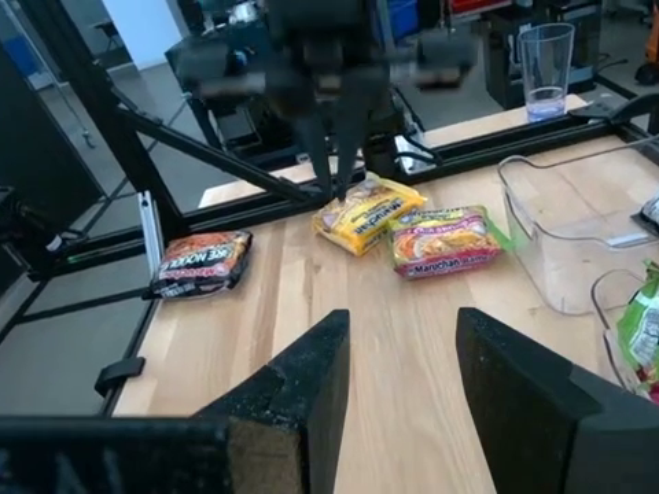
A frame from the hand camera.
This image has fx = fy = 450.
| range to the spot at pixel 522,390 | 6.9 cm |
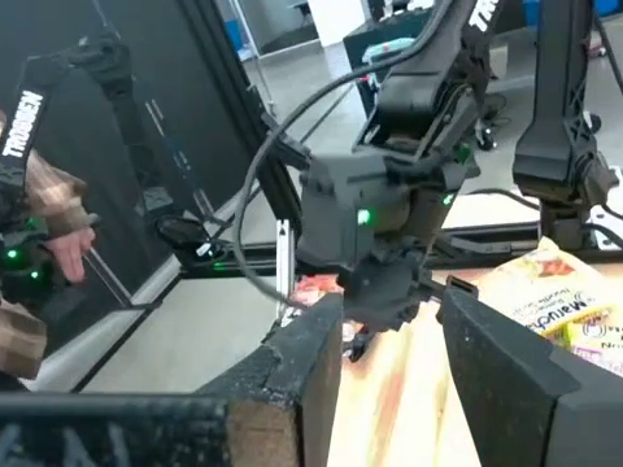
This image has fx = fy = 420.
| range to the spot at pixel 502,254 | 51.0 cm |
